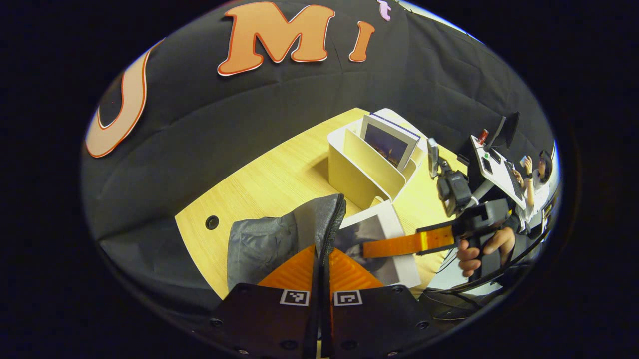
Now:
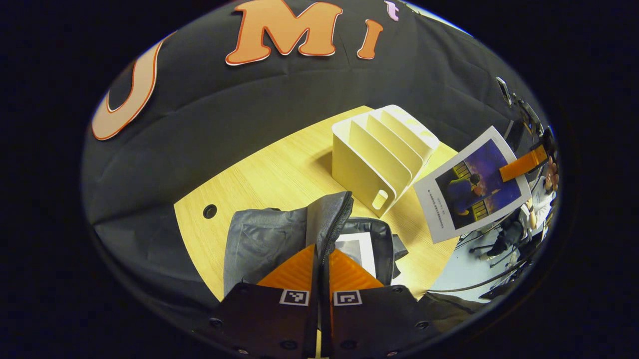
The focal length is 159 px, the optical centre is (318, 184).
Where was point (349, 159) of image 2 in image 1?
[344, 167]
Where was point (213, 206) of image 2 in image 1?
[215, 217]
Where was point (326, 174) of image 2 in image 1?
[324, 181]
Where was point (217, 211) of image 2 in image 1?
[219, 222]
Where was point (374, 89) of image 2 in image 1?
[366, 92]
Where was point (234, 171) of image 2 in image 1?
[232, 181]
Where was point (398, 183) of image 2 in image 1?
[393, 187]
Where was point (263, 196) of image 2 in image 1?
[263, 205]
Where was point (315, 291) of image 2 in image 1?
on the gripper
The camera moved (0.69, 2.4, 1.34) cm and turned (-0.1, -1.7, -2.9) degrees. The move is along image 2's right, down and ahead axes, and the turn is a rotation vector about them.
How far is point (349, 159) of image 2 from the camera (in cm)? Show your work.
In image 1: (344, 167)
Lens distortion: small
Without the rotation = (344, 167) rotated by (0.1, 1.7, 2.9) degrees = (350, 168)
Parallax in y = 168 - 159 = 9 px, too small to triangulate
Depth: about 38.7 cm
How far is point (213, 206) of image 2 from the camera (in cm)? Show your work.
In image 1: (215, 217)
Lens distortion: too large to triangulate
Depth: about 44.0 cm
